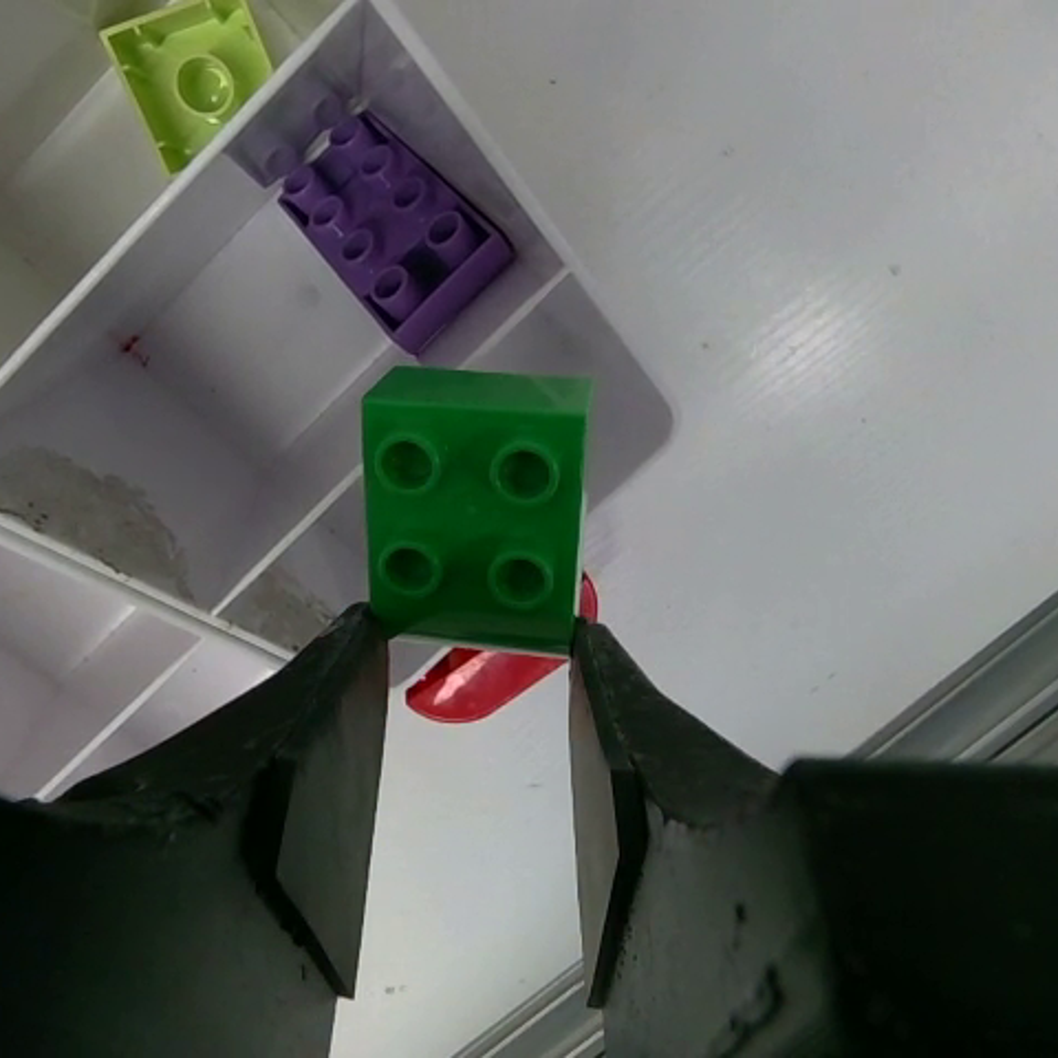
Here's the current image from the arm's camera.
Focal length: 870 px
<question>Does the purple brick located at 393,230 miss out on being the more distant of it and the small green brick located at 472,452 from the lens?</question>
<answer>no</answer>
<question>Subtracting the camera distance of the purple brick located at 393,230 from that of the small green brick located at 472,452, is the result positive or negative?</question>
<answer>negative</answer>
